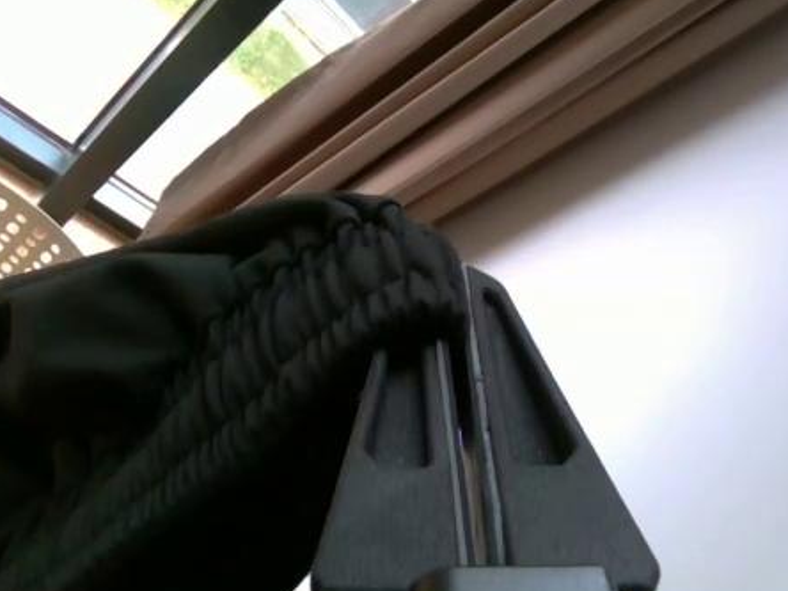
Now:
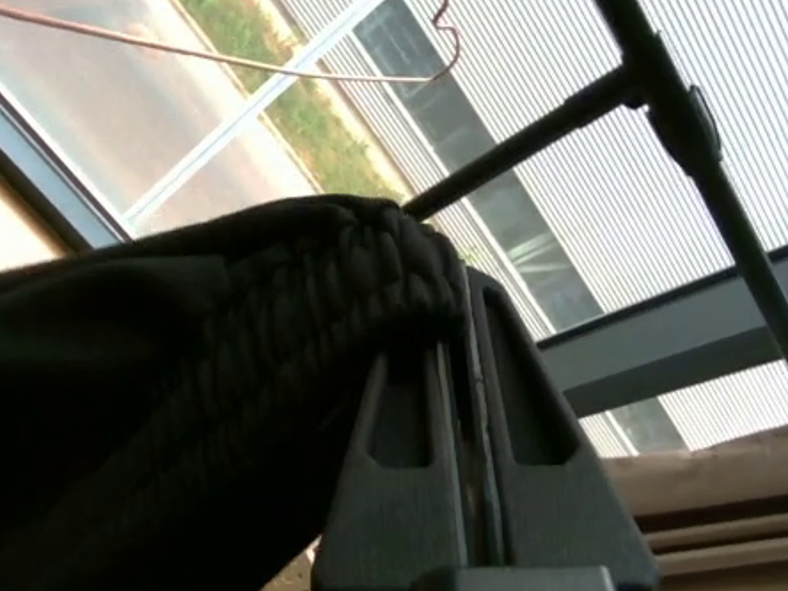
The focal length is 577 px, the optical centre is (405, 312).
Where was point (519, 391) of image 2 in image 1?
on the gripper
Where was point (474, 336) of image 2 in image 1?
on the gripper
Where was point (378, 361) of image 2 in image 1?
on the gripper
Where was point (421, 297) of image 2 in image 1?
on the gripper
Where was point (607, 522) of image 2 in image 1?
on the gripper
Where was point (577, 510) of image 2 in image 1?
on the gripper
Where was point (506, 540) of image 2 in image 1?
on the gripper
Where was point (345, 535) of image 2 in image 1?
on the gripper
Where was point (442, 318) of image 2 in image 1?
on the gripper
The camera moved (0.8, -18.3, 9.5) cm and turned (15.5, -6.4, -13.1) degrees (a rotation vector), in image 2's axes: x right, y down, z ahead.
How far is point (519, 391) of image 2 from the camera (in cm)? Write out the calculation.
In image 1: it moves with the camera, so can't triangulate
Depth ≈ 10.1 cm
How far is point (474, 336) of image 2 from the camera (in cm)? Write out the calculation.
In image 1: it moves with the camera, so can't triangulate
Depth ≈ 10.9 cm
